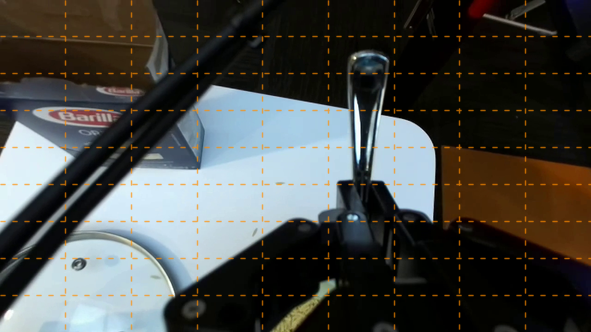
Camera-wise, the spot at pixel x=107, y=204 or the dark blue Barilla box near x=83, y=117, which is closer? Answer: the dark blue Barilla box near x=83, y=117
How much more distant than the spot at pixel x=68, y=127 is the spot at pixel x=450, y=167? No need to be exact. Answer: 0.81 metres
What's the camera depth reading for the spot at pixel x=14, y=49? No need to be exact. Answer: 0.22 metres
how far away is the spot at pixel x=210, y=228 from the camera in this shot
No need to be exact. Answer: 0.31 metres
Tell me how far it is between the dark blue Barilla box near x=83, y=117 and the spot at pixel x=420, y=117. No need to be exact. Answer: 1.04 metres
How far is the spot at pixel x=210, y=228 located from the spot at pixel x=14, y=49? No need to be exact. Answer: 0.19 metres
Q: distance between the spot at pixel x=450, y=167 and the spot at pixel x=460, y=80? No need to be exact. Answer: 0.34 metres
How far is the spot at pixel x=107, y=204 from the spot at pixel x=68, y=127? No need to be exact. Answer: 0.10 metres
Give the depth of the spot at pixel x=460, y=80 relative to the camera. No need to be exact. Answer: 1.17 metres
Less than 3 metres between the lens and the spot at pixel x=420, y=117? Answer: yes
